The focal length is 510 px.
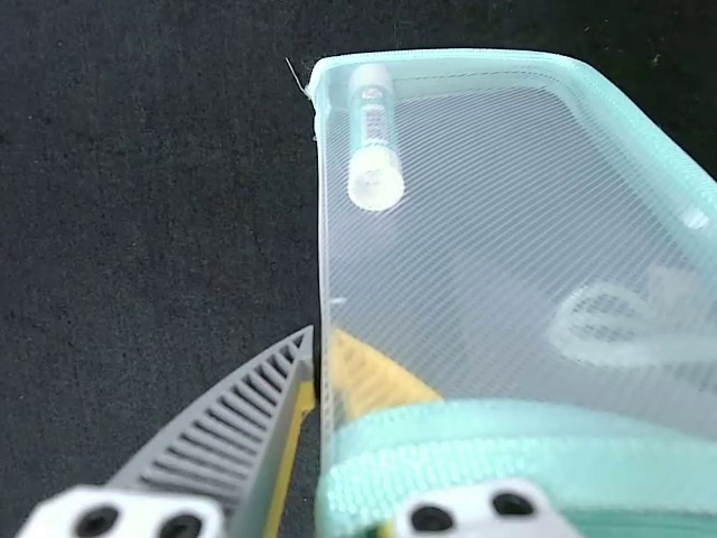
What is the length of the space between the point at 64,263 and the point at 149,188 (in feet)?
0.177

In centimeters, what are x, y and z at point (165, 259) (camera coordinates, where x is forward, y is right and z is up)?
(22.9, -8.1, 0.1)

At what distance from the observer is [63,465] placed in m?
0.257

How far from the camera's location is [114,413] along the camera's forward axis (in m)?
0.249

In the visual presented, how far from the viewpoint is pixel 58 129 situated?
0.707 ft

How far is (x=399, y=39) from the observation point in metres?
0.203

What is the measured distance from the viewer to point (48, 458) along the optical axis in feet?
0.842

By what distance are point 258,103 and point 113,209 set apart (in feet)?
0.258

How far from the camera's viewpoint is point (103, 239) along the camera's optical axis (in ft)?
0.745

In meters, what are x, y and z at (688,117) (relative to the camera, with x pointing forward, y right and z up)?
(0.209, 0.140, 0.060)

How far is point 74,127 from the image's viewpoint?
21.5 centimetres

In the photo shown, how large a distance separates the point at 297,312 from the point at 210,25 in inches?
4.92

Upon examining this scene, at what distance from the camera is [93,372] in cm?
24.4

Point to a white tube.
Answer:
[370, 135]

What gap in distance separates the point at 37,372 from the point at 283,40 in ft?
0.628
